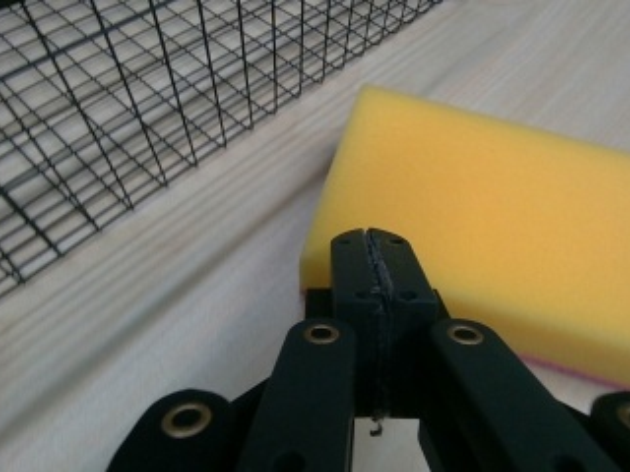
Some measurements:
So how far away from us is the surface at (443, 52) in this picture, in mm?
About 202 millimeters

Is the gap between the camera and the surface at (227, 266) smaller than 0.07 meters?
No

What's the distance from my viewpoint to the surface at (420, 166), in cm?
About 12.6 centimeters

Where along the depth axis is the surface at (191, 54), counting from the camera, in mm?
About 188 millimeters

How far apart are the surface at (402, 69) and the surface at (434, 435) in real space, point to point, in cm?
About 16.6 centimeters

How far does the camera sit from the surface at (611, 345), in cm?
About 11.1 centimeters

